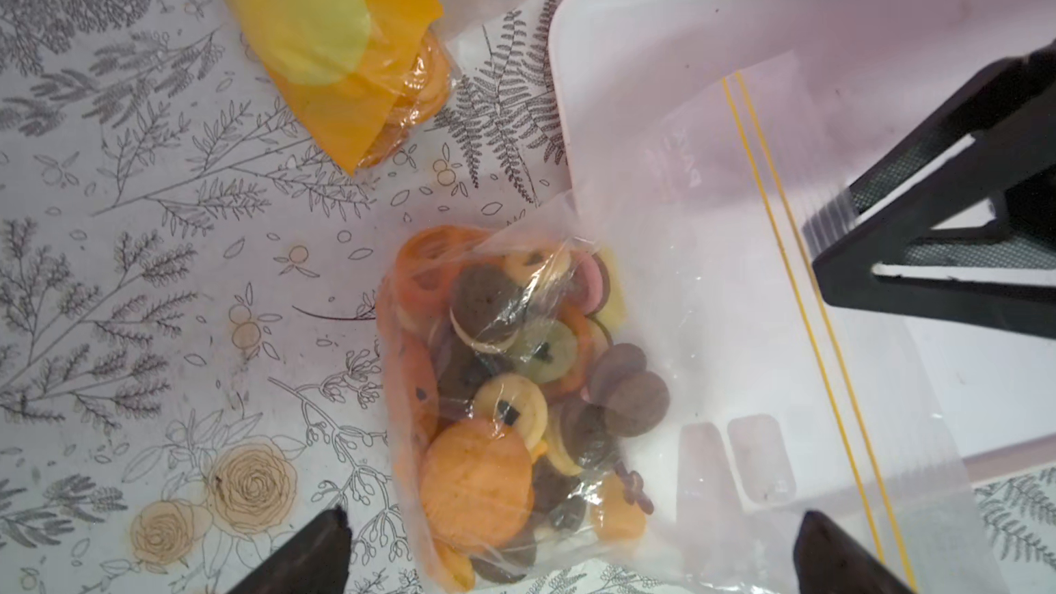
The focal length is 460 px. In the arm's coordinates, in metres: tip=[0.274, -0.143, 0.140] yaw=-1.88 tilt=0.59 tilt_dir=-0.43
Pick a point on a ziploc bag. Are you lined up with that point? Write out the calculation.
Ziploc bag: at (519, 402)
Spot straight below the gripper: (561, 439)
Error right in the picture ≈ -0.016 m
Error up in the picture ≈ 0.014 m
Picture right, in the arm's axes = (cos(yaw), sin(yaw)) = (cos(-1.88), sin(-1.88)) = (-0.304, -0.953)
Picture up, in the arm's axes = (-sin(yaw), cos(yaw)) = (0.953, -0.304)
Move = error right * picture right + error up * picture up = -0.016 * (-0.304, -0.953) + 0.014 * (0.953, -0.304) = (0.018, 0.011) m
Target = tip + move = (0.274, -0.143) + (0.018, 0.011) = (0.292, -0.132) m
Length of the move = sqrt(0.018^2 + 0.011^2) = 0.021 m
Lined up (within 0.02 m)? 0.021 >= 0.02, so no
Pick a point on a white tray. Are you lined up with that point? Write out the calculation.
White tray: at (655, 32)
Spot straight below the gripper: (561, 439)
Error right in the picture ≈ 0.051 m
Error up in the picture ≈ 0.182 m
Picture right, in the arm's axes = (cos(yaw), sin(yaw)) = (cos(-1.88), sin(-1.88)) = (-0.304, -0.953)
Picture up, in the arm's axes = (-sin(yaw), cos(yaw)) = (0.953, -0.304)
Move = error right * picture right + error up * picture up = 0.051 * (-0.304, -0.953) + 0.182 * (0.953, -0.304) = (0.158, -0.104) m
Target = tip + move = (0.274, -0.143) + (0.158, -0.104) = (0.432, -0.247) m
Length of the move = sqrt(0.158^2 + (-0.104)^2) = 0.189 m
Lined up (within 0.02 m)? 0.189 >= 0.02, so no
